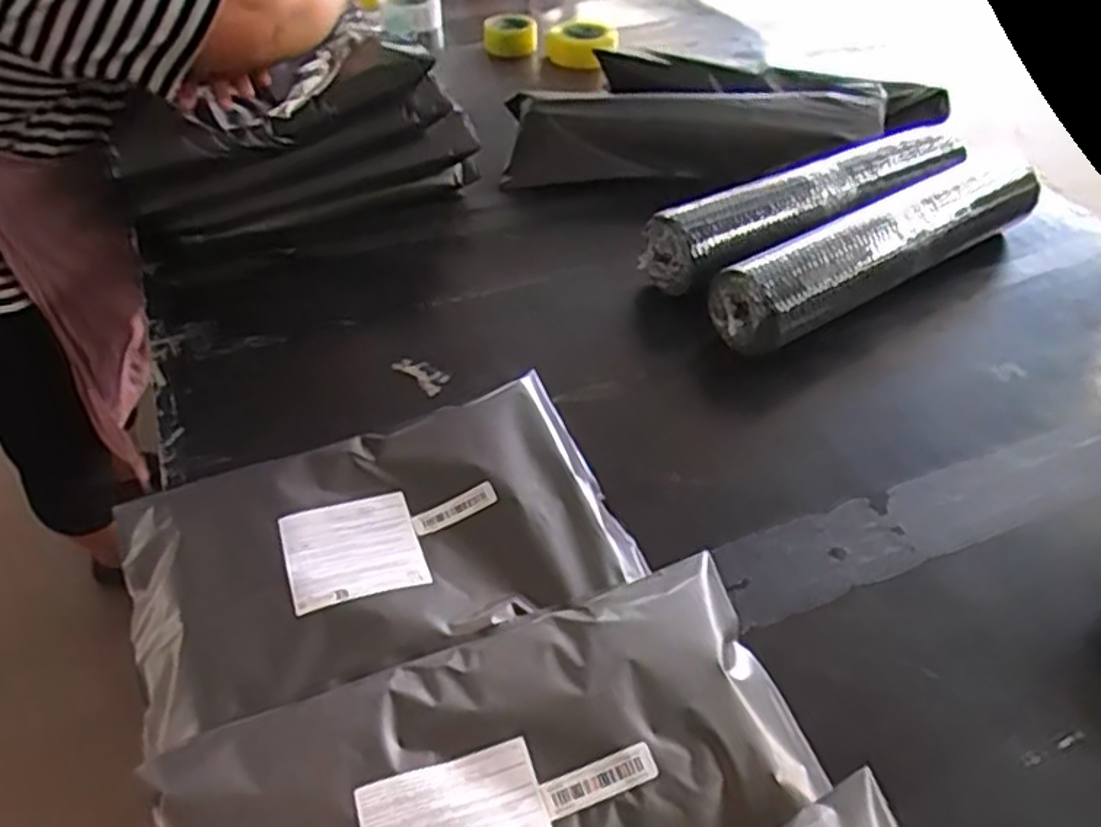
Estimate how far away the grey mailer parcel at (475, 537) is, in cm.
65.8
